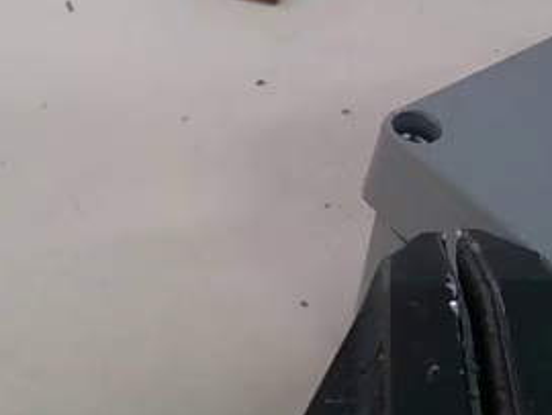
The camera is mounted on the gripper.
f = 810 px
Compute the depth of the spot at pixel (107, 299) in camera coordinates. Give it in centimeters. 15.6 centimeters.
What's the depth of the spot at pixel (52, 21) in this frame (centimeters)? 21.6 centimeters.
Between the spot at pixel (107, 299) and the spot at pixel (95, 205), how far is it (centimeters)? 2.4 centimeters.
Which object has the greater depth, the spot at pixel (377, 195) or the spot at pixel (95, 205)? The spot at pixel (95, 205).
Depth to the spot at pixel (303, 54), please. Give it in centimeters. 21.9 centimeters.
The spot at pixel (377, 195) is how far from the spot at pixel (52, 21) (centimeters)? 12.8 centimeters.
